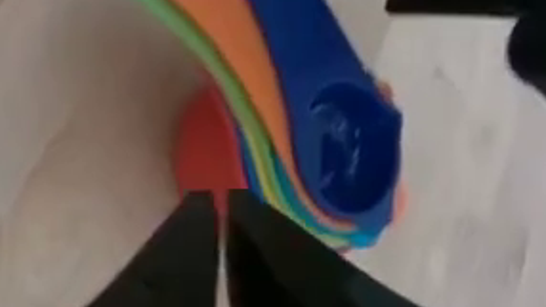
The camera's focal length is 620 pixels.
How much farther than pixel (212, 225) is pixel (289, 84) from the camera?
0.135m
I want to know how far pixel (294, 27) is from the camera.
0.229m
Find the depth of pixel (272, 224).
0.090m
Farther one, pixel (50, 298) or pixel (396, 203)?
Pixel (396, 203)
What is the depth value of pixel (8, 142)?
0.215m
